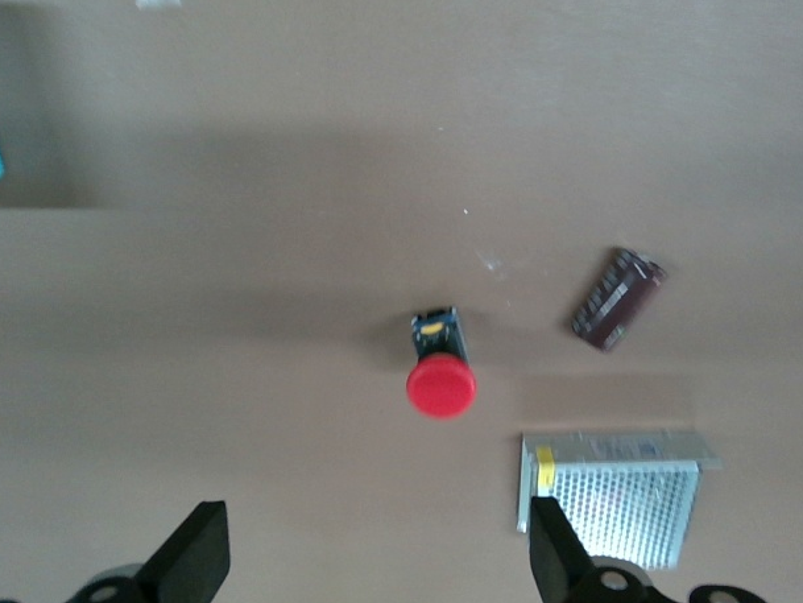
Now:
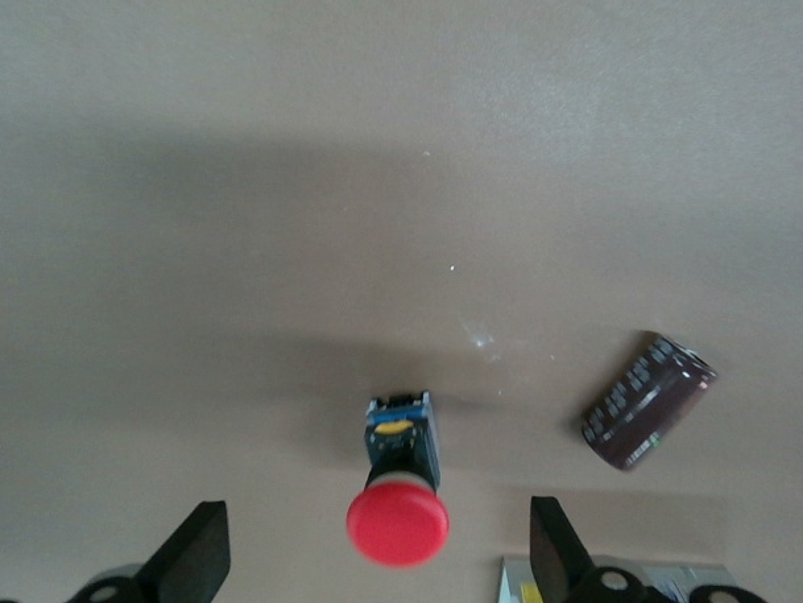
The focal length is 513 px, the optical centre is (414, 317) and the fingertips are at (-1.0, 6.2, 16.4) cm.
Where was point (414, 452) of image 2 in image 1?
[449, 343]
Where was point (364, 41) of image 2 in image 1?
[389, 52]
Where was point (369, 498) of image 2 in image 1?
[420, 372]
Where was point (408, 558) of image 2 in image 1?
[450, 411]
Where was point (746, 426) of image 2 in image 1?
[698, 314]
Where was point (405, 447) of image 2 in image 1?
[442, 342]
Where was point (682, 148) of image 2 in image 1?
[628, 106]
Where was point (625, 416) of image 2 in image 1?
[602, 311]
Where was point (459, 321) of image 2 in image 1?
[474, 251]
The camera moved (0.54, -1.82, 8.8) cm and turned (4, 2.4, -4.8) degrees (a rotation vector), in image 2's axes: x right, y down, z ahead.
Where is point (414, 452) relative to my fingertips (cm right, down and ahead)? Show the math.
In image 1: (449, 343)
Lens distortion: small
Corrected for the turn = (449, 343) rotated by (-4, -2.4, 4.8) degrees = (424, 381)
Parallax in y = 381 − 452 = -71 px
Pixels from centre = 381 − 317 = 64 px
Depth = (focal length × move down − pixels from centre × move ahead) / parallax = (513 × (-1.82) − 64 × 8.8) / (-71) = (-933.66 − 563.2) / (-71) = -1496.86 / (-71) = 21.1 cm
Right of the camera = (x − centre x) × depth / focal length = (414 − 414) × 21.1 / 513 = 0.0 cm
Down from the camera = (y − centre y) × depth / focal length = (452 − 317) × 21.1 / 513 = 5.6 cm
Offset = (right, down, depth) − fingertips = (0.0, 5.6, 21.1) − (-1.0, 6.2, 16.4) = (1.0, -0.6, 4.7) cm
Would closing now pinch that exact spot? no
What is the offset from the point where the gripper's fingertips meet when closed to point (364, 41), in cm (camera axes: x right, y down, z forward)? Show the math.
In image 1: (389, 52)
Lens distortion: small
Corrected for the turn = (389, 52) rotated by (-4, -2.4, 4.8) degrees = (389, 93)
Parallax in y = 93 − 41 = 52 px
Pixels from centre = 93 − 317 = -224 px
Depth = (focal length × move down − pixels from centre × move ahead) / parallax = (513 × (-1.82) − (-224) × 8.8) / 52 = (-933.66 − (-1971.2)) / 52 = 1037.54 / 52 = 20.0 cm
Right of the camera = (x − centre x) × depth / focal length = (364 − 414) × 20.0 / 513 = -1.9 cm
Down from the camera = (y − centre y) × depth / focal length = (41 − 317) × 20.0 / 513 = -10.8 cm
Offset = (right, down, depth) − fingertips = (-1.9, -10.8, 20.0) − (-1.0, 6.2, 16.4) = (-0.9, -17.0, 3.6) cm
Would closing now pinch that exact spot? no
